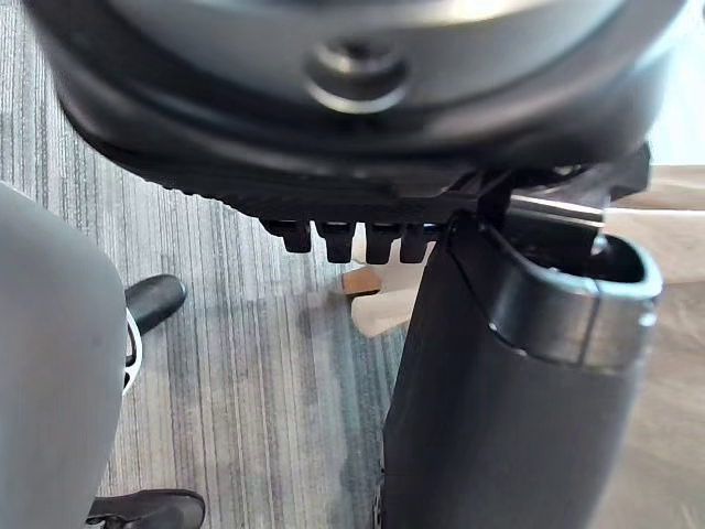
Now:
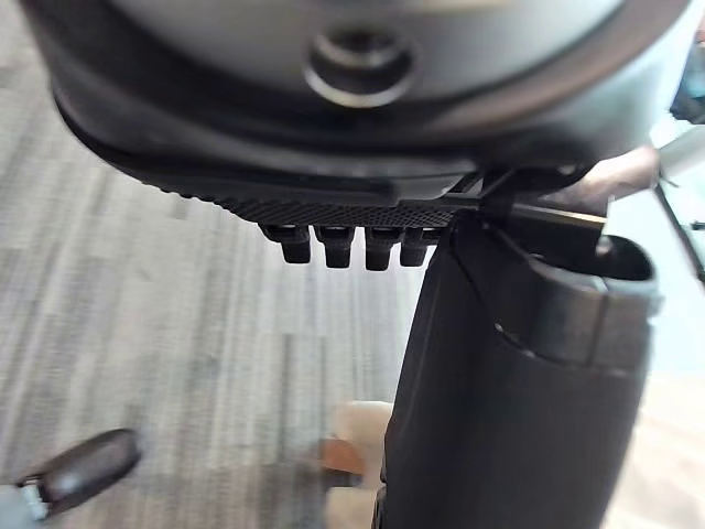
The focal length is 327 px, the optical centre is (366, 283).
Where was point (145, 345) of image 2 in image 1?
[160, 198]
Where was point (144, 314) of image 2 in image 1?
hidden
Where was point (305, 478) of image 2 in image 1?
[338, 307]
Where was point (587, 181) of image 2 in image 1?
moved
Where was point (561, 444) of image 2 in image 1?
moved
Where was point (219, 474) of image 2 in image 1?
[261, 307]
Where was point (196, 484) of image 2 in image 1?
[243, 316]
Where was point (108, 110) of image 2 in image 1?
on the gripper
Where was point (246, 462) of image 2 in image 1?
[283, 296]
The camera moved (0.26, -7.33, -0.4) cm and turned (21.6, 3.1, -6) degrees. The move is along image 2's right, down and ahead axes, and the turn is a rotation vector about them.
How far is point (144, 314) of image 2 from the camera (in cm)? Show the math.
Same point in image 1: hidden, so can't triangulate
Depth by eye ≈ 56.0 cm
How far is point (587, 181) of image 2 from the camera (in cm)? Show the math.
Same point in image 1: it moved, so can't triangulate
Depth by eye ≈ 5.2 cm
